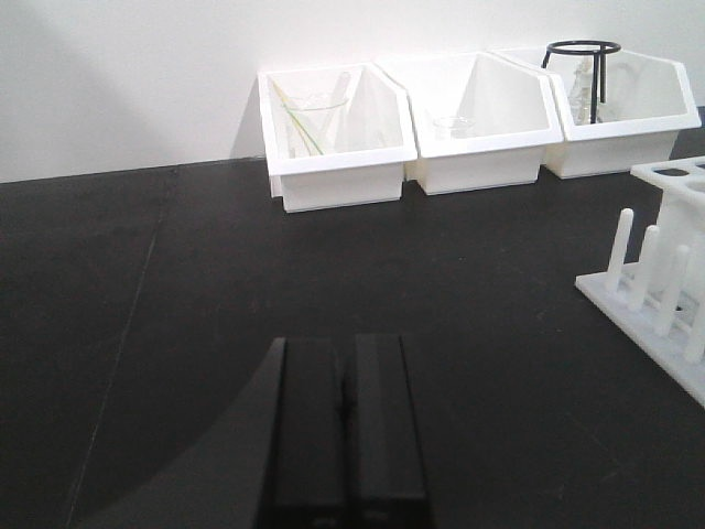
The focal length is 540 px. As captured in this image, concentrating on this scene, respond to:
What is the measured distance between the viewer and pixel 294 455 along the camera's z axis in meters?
0.082

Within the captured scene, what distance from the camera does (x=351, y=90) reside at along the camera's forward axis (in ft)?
2.441

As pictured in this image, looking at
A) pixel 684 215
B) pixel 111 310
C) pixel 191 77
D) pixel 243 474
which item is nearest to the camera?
pixel 243 474

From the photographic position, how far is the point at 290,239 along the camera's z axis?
0.544 metres

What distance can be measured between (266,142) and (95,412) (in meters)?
0.308

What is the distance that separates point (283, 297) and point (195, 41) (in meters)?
0.416

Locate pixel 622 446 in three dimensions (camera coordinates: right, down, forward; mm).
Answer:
(156, 113, 303)

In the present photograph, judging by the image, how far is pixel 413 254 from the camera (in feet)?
1.652

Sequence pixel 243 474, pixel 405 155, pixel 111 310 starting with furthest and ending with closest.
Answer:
pixel 405 155, pixel 111 310, pixel 243 474

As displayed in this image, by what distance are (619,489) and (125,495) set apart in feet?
0.850

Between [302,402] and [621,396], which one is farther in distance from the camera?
[621,396]

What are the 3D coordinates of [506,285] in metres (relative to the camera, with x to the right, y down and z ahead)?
(0.136, 0.036, 0.448)

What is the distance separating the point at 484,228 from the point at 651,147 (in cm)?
24.9

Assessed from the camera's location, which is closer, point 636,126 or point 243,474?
point 243,474

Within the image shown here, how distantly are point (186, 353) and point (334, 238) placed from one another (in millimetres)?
197

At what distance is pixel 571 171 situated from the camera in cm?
62.8

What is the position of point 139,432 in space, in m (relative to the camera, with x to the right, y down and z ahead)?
(-0.123, 0.116, 0.334)

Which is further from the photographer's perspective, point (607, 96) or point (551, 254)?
point (607, 96)

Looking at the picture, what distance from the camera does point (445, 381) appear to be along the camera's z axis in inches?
13.95

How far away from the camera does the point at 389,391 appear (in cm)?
9.2

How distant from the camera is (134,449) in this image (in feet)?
1.057

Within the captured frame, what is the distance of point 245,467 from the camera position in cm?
7.3

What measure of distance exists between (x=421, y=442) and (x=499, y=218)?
500mm
